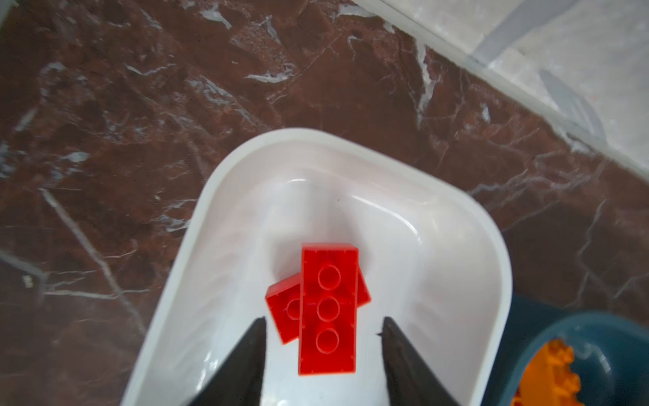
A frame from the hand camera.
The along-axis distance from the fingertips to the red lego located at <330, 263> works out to 28 mm.
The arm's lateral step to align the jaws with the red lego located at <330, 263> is 4 mm right.
